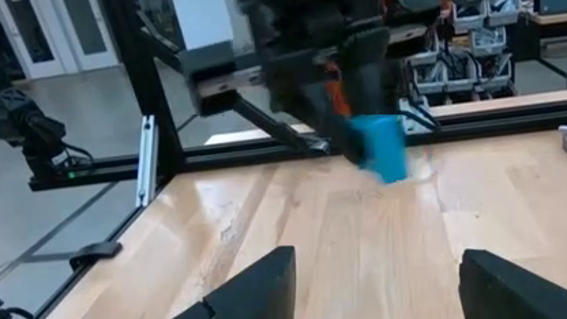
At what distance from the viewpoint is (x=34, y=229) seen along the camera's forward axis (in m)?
2.836

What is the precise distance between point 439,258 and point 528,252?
8.3cm

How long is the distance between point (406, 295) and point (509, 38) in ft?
6.967

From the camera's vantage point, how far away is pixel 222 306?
7.2 cm

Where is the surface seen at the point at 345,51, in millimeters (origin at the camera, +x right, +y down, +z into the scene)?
(40, -68, 279)

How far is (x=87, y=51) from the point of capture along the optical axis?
16.657 ft

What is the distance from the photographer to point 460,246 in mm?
428

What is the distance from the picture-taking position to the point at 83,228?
2.739 meters

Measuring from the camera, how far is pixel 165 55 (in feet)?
2.337

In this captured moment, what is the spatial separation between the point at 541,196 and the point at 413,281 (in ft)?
0.674

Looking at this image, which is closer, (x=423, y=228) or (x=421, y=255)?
(x=421, y=255)

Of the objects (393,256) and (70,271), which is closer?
(393,256)

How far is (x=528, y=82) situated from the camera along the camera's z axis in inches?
121.65

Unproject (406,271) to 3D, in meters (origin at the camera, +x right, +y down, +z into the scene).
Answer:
(0.119, 0.108, 0.409)

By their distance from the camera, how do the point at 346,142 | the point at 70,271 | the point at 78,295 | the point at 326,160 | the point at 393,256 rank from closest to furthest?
the point at 346,142, the point at 393,256, the point at 78,295, the point at 70,271, the point at 326,160

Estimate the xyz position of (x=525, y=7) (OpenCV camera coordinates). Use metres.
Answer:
(1.184, -0.745, 2.082)

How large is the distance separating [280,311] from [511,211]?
0.454 m

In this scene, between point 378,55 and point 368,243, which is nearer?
point 378,55

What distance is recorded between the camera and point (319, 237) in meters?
0.502

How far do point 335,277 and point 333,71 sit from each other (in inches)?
8.95

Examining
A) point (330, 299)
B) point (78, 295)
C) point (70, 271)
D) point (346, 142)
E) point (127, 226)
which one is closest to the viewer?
point (346, 142)

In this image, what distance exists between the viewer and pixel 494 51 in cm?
208.7
